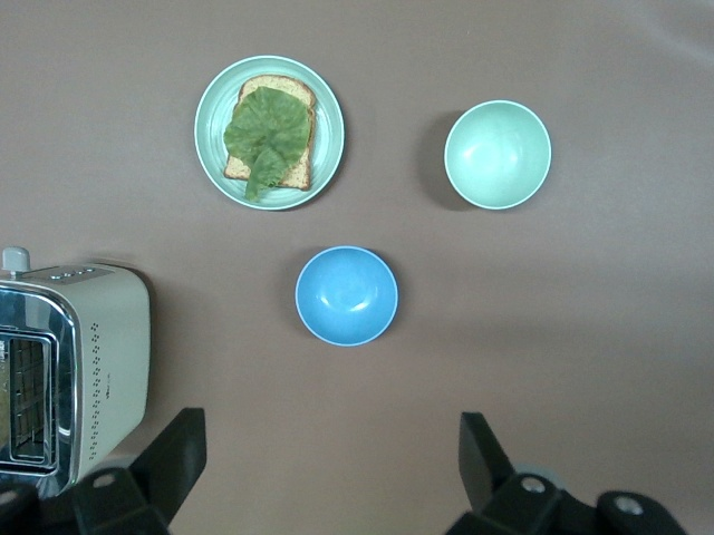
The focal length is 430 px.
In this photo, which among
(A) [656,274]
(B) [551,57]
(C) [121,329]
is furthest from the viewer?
(A) [656,274]

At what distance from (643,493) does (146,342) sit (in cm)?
77.5

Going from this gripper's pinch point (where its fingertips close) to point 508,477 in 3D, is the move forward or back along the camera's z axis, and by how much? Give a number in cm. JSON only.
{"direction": "back", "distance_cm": 5.2}

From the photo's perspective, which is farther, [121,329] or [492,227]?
[492,227]

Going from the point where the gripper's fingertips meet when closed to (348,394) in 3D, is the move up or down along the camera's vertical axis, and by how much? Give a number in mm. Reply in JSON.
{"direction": "down", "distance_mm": 120}

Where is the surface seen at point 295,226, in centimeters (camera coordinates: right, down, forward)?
(-9.3, -6.5, 61.5)

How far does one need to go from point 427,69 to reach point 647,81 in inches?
11.79

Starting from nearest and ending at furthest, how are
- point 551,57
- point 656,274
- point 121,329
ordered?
point 121,329 → point 551,57 → point 656,274

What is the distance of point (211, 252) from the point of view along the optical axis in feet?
2.04

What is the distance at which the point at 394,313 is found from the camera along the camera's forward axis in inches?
24.75

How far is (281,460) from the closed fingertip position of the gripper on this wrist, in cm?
55.8

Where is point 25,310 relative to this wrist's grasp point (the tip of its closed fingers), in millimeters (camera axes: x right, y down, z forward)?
(-340, -22, 283)

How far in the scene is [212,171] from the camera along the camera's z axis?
583mm

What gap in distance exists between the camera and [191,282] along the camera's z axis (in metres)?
0.63

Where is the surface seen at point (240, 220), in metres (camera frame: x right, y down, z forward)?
(-0.171, -0.074, 0.614)

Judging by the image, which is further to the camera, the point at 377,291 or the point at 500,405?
the point at 500,405

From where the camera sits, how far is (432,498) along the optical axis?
26.18 inches

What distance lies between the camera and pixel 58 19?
57.9 cm

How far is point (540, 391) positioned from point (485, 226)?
26.1 centimetres

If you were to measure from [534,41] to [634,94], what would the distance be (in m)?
0.15

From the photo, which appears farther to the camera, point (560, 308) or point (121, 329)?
point (560, 308)

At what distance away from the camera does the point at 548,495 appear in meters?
0.10

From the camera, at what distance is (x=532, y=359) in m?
0.64

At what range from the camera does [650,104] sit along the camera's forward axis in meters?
0.59

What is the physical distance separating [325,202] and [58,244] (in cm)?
39.1

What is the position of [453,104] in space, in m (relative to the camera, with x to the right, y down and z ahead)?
(0.127, -0.230, 0.589)

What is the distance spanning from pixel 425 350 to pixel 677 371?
37.5 cm
